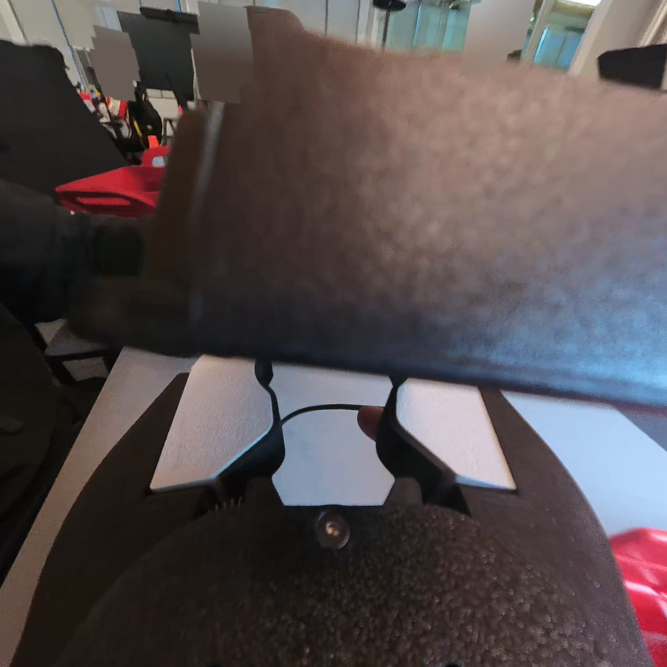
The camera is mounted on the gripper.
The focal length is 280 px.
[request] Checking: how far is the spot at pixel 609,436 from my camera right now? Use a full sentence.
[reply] The distance between the lens and the spot at pixel 609,436 is 29.3 centimeters.
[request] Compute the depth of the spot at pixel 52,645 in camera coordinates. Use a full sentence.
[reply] Seen from the camera, the spot at pixel 52,645 lies at a depth of 4.1 centimeters.
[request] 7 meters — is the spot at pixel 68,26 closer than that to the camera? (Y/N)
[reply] Y
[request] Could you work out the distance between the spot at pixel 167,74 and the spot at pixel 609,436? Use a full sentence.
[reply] The segment joining the spot at pixel 167,74 and the spot at pixel 609,436 has a length of 497.3 centimeters.
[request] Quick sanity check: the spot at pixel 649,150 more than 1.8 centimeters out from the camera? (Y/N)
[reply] Y
